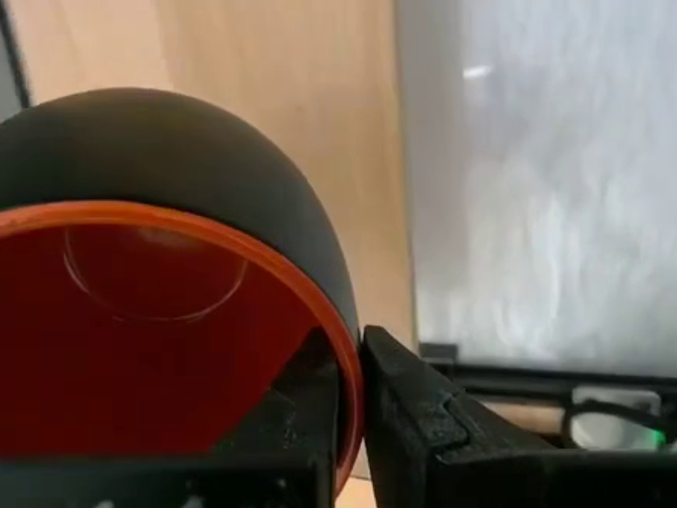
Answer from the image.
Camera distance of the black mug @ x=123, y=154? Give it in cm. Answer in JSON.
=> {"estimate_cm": 7.7}
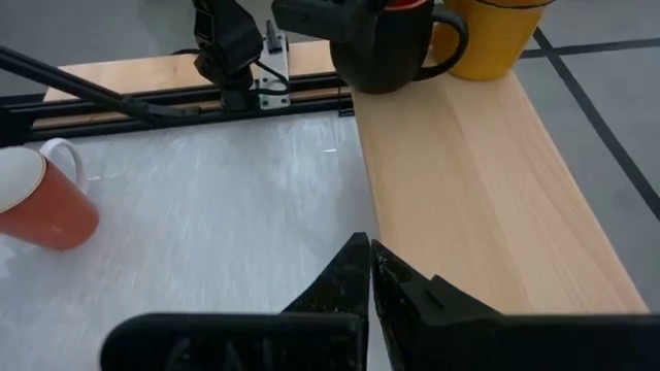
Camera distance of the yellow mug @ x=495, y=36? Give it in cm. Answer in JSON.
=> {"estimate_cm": 33.5}
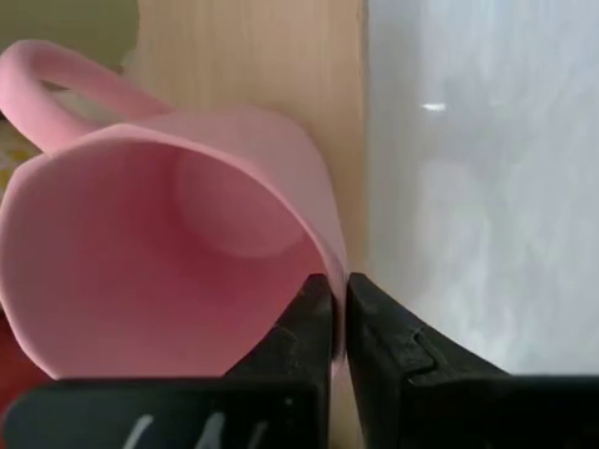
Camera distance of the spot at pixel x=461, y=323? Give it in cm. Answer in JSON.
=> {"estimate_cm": 33.2}
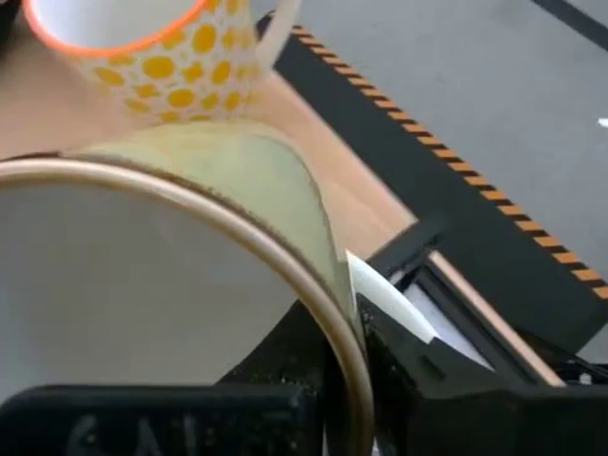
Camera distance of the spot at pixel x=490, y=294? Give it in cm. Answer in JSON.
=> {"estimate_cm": 108.0}
